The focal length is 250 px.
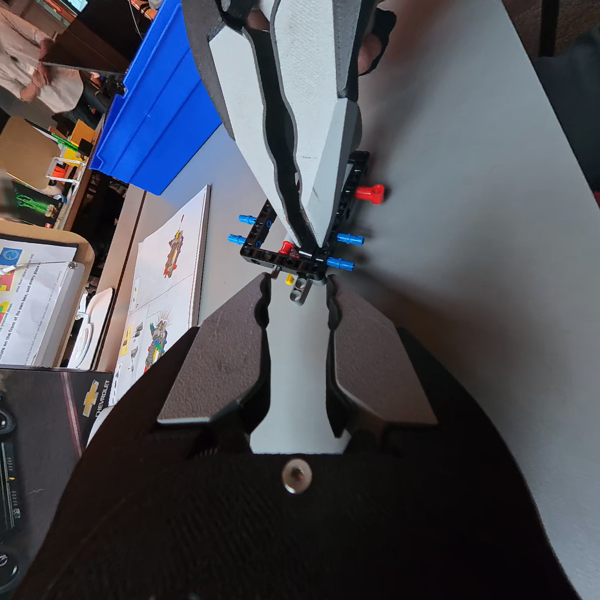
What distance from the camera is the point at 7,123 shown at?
4.426 ft

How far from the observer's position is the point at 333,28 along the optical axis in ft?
0.29

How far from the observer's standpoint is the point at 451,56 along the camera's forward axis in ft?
0.51

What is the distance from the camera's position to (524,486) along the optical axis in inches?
2.04

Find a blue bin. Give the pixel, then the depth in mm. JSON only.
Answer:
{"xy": [156, 107], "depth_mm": 339}

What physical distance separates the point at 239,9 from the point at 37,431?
43.3 centimetres

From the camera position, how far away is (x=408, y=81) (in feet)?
0.57

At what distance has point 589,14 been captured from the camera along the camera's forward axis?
0.70 m

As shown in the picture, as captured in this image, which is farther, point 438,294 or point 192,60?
point 192,60

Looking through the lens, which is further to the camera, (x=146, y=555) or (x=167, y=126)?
(x=167, y=126)

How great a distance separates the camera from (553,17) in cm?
58.1

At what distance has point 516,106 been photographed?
0.410 feet

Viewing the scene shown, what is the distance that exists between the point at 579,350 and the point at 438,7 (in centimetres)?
23.4

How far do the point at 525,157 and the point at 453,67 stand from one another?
85mm

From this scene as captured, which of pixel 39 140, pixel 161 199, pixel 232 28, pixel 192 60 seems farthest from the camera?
pixel 39 140

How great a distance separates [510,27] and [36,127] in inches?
90.04

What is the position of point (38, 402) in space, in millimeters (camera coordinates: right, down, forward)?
(-305, 119, 294)

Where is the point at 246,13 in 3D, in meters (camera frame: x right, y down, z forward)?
(-0.023, -0.125, 0.110)
